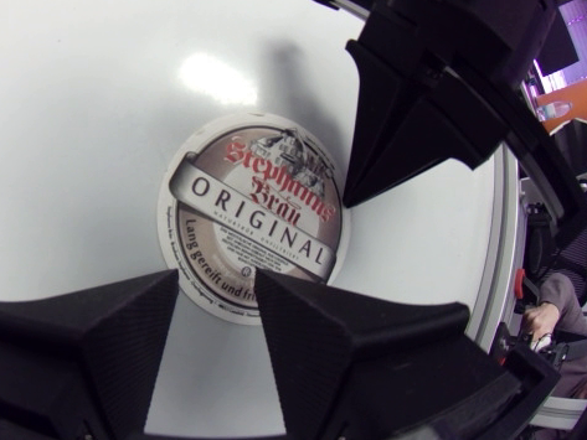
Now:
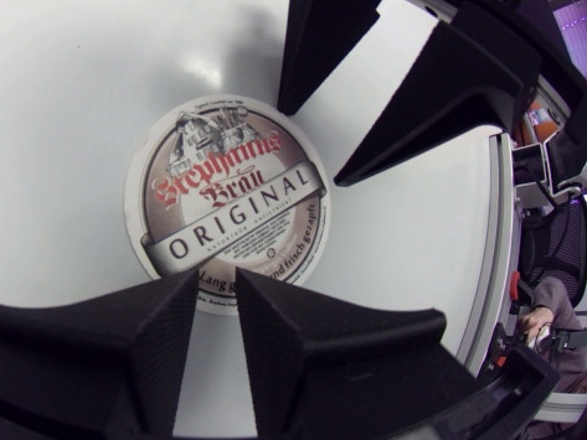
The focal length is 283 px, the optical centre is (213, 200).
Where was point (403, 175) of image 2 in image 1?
hidden
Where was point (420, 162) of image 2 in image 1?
hidden
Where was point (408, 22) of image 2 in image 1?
hidden
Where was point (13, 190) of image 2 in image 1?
out of view
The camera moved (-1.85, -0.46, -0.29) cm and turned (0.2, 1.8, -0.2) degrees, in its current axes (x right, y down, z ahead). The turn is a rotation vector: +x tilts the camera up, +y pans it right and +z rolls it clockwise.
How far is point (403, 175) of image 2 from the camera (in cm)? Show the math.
In image 1: hidden, so can't triangulate
Depth by eye ≈ 16.5 cm
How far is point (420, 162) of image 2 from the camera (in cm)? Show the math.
In image 1: hidden, so can't triangulate
Depth by eye ≈ 17.4 cm
